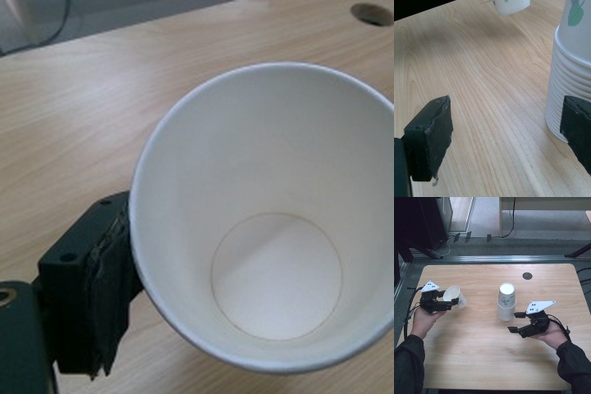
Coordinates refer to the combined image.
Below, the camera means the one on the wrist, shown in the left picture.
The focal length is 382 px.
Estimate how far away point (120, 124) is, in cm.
26.4
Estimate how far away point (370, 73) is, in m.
0.33
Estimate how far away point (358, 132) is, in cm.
10.1
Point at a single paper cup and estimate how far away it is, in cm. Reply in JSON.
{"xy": [282, 218], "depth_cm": 14.9}
